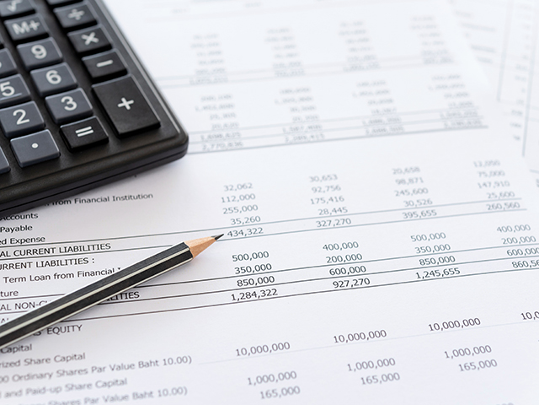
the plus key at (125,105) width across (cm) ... 1.5
